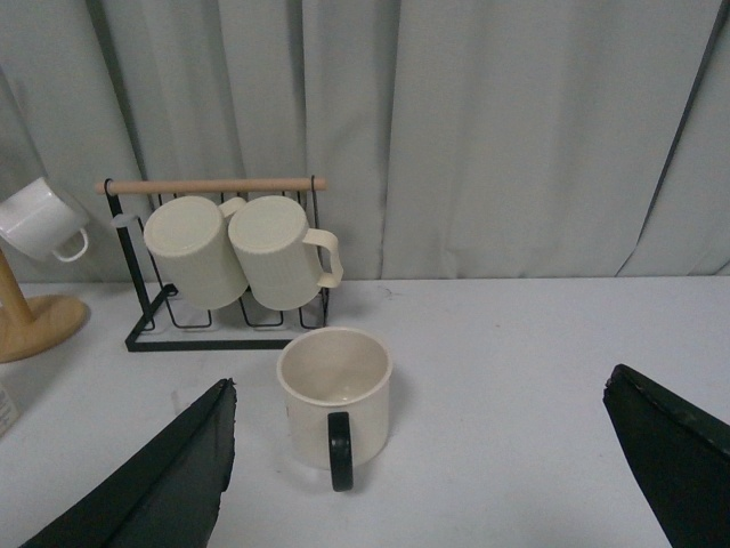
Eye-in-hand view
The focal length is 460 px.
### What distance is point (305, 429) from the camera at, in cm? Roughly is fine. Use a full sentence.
The distance between the lens and point (305, 429) is 36 centimetres.

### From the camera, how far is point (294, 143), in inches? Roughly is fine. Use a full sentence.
Relative to the camera, point (294, 143) sits at a depth of 20 inches.

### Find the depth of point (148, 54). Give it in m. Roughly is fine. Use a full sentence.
Point (148, 54) is at a depth of 0.47 metres.

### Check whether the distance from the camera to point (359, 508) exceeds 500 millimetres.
No.

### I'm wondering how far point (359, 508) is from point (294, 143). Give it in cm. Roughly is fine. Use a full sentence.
The real-world distance between point (294, 143) and point (359, 508) is approximately 37 centimetres.

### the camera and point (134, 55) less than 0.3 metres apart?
No.

